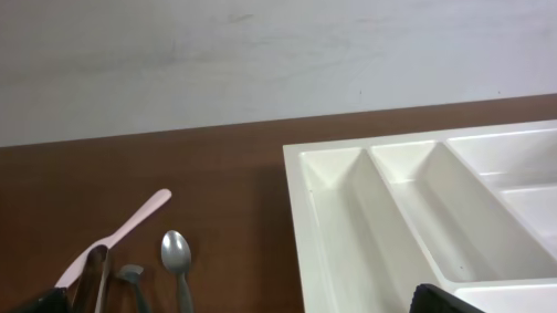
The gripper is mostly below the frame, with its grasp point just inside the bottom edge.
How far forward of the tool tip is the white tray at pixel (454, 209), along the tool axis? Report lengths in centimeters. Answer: That'd be 23.9 centimeters.
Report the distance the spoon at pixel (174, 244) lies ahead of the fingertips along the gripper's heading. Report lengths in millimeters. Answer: That'd be 200 millimeters.
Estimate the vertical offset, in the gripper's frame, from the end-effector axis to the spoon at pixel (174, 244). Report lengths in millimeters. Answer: It's 128 millimeters down in the gripper's frame.
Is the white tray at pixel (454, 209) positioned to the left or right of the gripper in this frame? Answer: It's right for the white tray at pixel (454, 209).
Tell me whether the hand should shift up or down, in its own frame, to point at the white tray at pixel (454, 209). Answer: It's down in the gripper's frame.
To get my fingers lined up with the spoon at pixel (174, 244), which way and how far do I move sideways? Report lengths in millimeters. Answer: 64 millimeters left or so.
